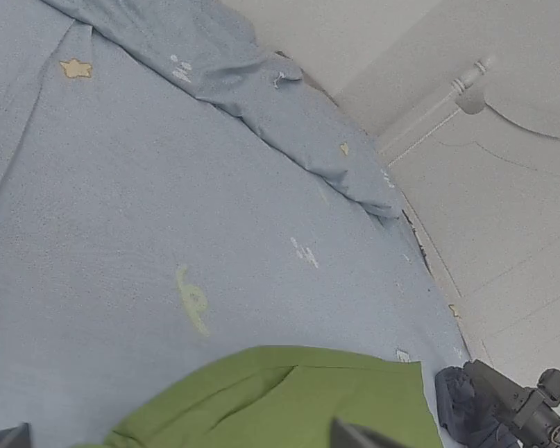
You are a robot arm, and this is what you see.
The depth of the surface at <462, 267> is 41 inches.
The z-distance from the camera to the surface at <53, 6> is 13 inches.
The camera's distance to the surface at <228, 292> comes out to 10 inches.
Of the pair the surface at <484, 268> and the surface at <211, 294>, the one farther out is the surface at <484, 268>.
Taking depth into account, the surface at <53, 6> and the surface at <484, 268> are 44 inches apart.
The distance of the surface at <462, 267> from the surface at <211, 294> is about 39 inches.
